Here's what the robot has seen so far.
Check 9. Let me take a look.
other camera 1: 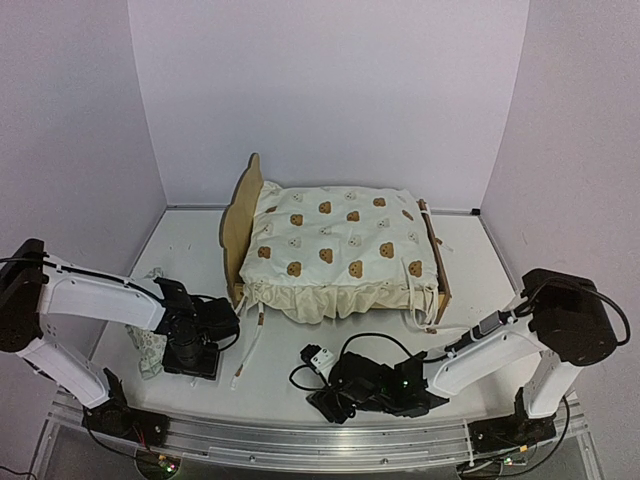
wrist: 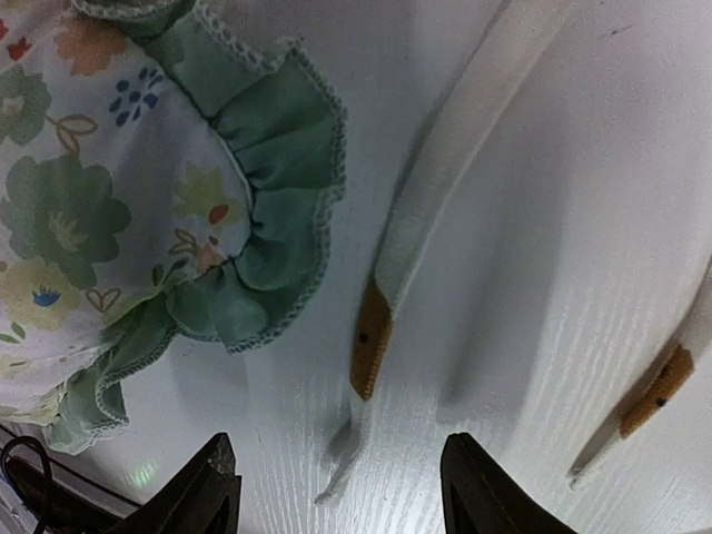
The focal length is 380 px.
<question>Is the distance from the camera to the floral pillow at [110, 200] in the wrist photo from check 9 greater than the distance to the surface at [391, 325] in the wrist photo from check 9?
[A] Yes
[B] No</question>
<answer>[B]</answer>
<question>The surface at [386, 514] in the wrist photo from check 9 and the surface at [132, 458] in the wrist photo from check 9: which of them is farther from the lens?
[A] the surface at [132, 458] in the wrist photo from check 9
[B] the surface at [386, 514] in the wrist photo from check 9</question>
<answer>[A]</answer>
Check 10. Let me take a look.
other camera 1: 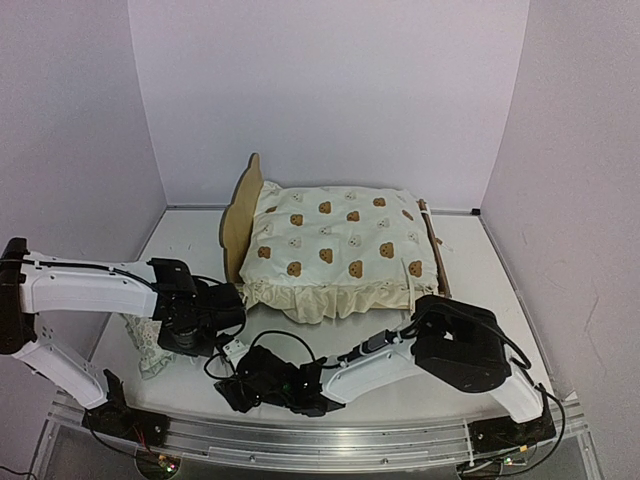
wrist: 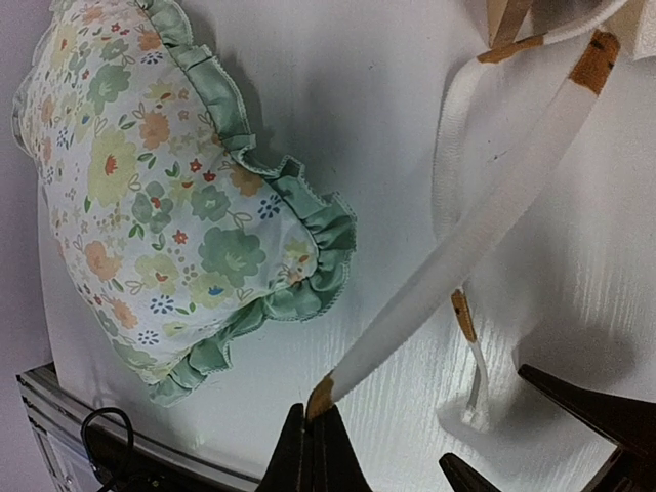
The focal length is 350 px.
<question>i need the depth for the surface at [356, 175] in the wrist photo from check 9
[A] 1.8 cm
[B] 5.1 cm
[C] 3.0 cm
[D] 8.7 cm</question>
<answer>[D]</answer>
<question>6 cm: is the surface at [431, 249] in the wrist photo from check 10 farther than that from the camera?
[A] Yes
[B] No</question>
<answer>[A]</answer>
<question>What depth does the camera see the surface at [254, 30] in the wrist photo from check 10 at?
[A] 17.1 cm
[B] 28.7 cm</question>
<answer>[A]</answer>
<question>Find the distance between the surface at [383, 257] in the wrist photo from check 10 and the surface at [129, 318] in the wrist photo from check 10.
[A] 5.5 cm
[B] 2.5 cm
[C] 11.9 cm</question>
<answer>[C]</answer>
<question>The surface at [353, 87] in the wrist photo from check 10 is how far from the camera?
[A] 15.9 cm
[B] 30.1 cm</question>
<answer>[A]</answer>
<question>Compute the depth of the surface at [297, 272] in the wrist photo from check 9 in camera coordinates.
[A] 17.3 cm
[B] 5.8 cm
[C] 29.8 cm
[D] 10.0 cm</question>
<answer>[B]</answer>
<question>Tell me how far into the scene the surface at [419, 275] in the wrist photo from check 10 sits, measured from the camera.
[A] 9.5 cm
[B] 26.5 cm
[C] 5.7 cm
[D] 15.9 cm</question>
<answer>[D]</answer>
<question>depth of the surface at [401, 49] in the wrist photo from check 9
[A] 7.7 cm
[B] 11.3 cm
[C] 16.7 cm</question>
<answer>[A]</answer>
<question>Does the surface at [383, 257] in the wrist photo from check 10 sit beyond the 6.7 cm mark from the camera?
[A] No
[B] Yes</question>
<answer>[B]</answer>
